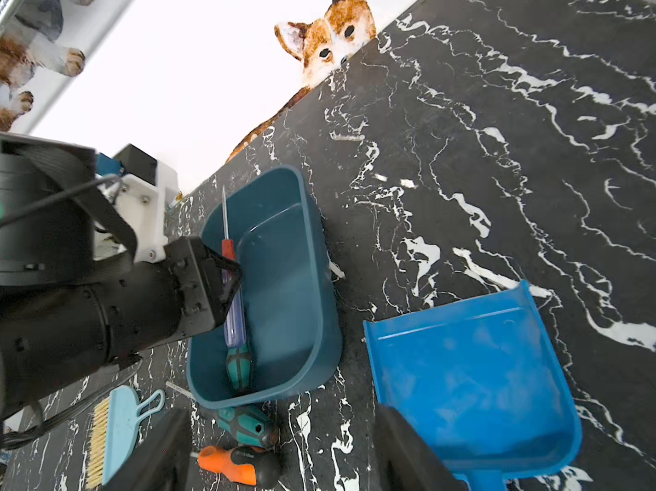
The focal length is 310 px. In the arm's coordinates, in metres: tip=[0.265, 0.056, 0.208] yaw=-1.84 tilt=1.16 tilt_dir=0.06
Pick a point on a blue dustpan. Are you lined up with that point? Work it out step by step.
Blue dustpan: at (463, 361)
Where the gripper would land if it went straight down: (441, 451)
Offset right in the image ≈ 0.031 m
Offset up in the image ≈ 0.054 m
Image right, in the arm's axes = (cos(yaw), sin(yaw)) = (cos(-1.84), sin(-1.84)) = (-0.266, -0.964)
Image up, in the arm's axes = (-sin(yaw), cos(yaw)) = (0.964, -0.266)
Move = offset right · image right + offset up · image up = 0.031 · (-0.266, -0.964) + 0.054 · (0.964, -0.266) = (0.044, -0.044) m
New position = tip + move = (0.265, 0.056) + (0.044, -0.044) = (0.309, 0.012) m
Length of the move = √(0.044² + (-0.044)²) = 0.062 m
Lined up (within 0.02 m)? 0.062 ≥ 0.02, so no
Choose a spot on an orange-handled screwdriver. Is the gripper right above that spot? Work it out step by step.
Orange-handled screwdriver: at (251, 466)
Where the gripper would land if it went straight down: (441, 451)
Offset right in the image ≈ -0.156 m
Offset up in the image ≈ -0.011 m
Image right, in the arm's axes = (cos(yaw), sin(yaw)) = (cos(-1.84), sin(-1.84)) = (-0.266, -0.964)
Image up, in the arm's axes = (-sin(yaw), cos(yaw)) = (0.964, -0.266)
Move = offset right · image right + offset up · image up = -0.156 · (-0.266, -0.964) + (-0.011) · (0.964, -0.266) = (0.031, 0.153) m
New position = tip + move = (0.265, 0.056) + (0.031, 0.153) = (0.296, 0.209) m
Length of the move = √(0.031² + 0.153²) = 0.156 m
Lined up (within 0.02 m)? 0.156 ≥ 0.02, so no
